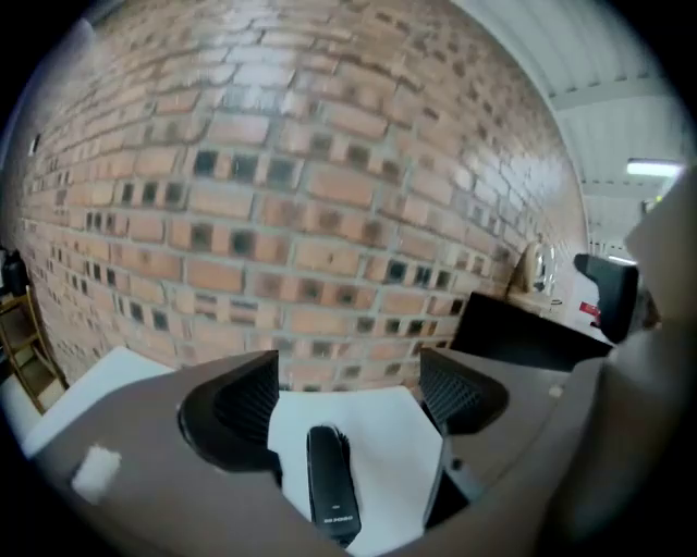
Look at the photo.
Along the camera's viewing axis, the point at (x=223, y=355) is 34.1 centimeters out.
